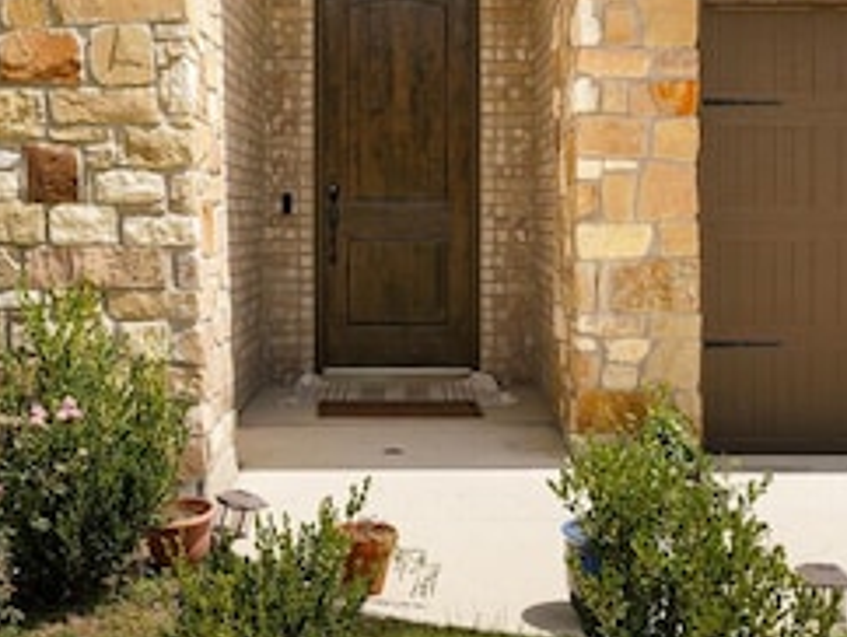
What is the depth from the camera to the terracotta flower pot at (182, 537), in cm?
454.7
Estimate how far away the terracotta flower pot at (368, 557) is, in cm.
414.1
